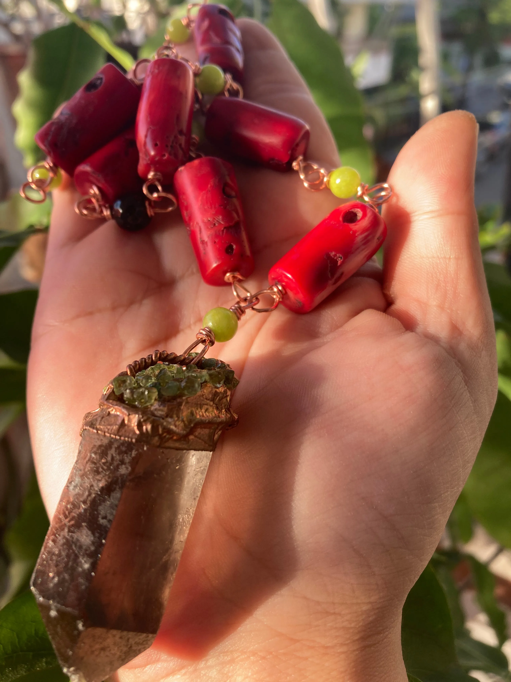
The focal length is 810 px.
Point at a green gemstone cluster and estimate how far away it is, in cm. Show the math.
Position in the image: (173, 382)
Opposite edges: (114, 391), (233, 371)
Span in the image = √((233 - 114)² + (391 - 371)²) = 121 px
True span ≈ 2.0 cm
Distance from the camera = focal length · true span / span in the image = 810 · 2.0 / 121 = 13.4 cm
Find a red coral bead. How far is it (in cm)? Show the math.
Position in the image: (213, 217)
Opposite edges: (198, 159), (225, 283)
Span in the image = √((225 - 198)² + (283 - 159)²) = 127 px
True span ≈ 2.5 cm
Distance from the camera = focal length · true span / span in the image = 810 · 2.5 / 127 = 15.9 cm
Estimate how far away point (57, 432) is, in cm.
15.0
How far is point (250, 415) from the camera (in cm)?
14.1
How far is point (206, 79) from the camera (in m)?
0.188
